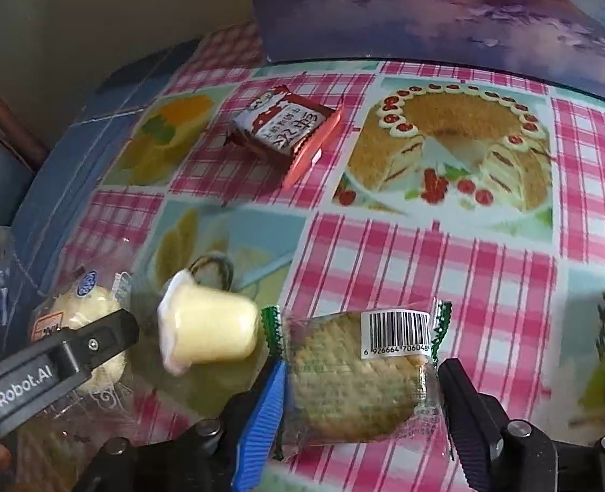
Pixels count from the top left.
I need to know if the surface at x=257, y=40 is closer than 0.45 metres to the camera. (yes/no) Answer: Yes
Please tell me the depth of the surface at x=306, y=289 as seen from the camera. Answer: Approximately 0.155 metres
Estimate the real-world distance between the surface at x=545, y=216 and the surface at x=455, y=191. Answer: Approximately 0.048 metres
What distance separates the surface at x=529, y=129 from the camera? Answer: Approximately 0.152 metres
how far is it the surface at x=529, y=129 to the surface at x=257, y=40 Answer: Approximately 0.284 metres
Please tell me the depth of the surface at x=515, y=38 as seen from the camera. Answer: Approximately 0.155 metres
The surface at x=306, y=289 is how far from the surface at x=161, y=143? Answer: Approximately 0.206 metres
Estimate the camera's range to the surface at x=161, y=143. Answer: Approximately 0.268 metres
